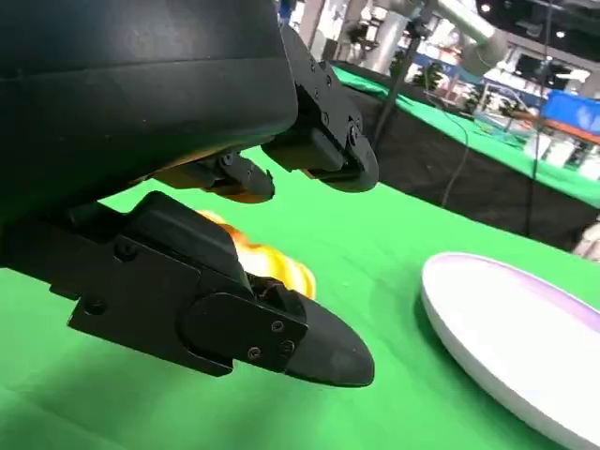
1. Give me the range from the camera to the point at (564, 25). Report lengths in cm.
Its depth is about 477.6 cm.
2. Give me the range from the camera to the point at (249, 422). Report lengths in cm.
Its depth is about 16.1 cm.
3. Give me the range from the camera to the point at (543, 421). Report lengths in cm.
Its depth is about 18.5 cm.
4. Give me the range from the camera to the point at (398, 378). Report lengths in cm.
Its depth is about 21.2 cm.
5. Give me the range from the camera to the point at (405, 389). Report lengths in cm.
Its depth is about 20.6 cm.
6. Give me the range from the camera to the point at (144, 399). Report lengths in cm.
Its depth is about 15.5 cm.
